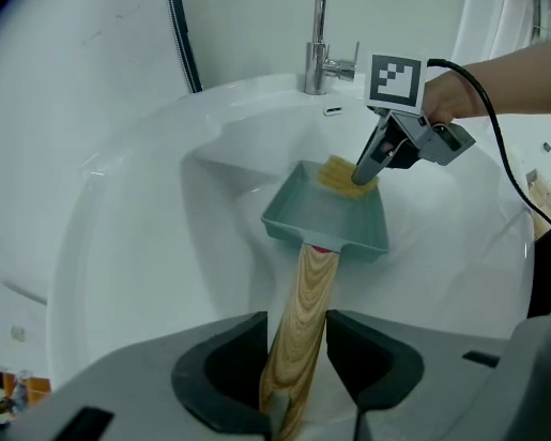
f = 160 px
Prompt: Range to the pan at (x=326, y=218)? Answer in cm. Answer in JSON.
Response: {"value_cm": 26.7}

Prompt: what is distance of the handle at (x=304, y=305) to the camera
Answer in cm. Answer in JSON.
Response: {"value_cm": 10.0}

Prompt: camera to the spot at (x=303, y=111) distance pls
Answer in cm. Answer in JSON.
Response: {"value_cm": 27.3}

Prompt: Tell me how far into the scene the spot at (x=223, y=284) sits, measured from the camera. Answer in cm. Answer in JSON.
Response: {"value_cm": 20.9}

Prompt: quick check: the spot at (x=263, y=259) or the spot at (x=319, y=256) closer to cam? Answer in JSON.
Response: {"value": "spot at (x=319, y=256)"}

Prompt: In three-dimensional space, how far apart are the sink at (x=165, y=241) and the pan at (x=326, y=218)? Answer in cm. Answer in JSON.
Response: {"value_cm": 24.6}

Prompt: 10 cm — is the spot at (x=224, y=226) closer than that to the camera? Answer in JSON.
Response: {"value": false}

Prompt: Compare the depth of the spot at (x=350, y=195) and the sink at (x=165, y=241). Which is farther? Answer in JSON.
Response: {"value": "spot at (x=350, y=195)"}

